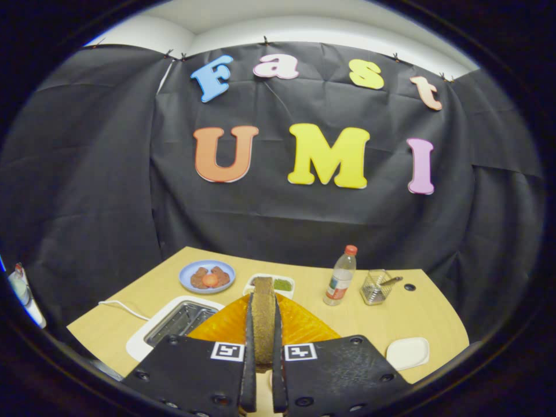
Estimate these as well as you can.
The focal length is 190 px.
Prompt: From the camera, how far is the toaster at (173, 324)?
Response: approx. 22.2 centimetres

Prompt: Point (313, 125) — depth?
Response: approx. 75.5 centimetres

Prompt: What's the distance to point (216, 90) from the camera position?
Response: approx. 75.4 centimetres

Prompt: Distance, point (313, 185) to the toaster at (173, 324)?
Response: approx. 76.2 centimetres

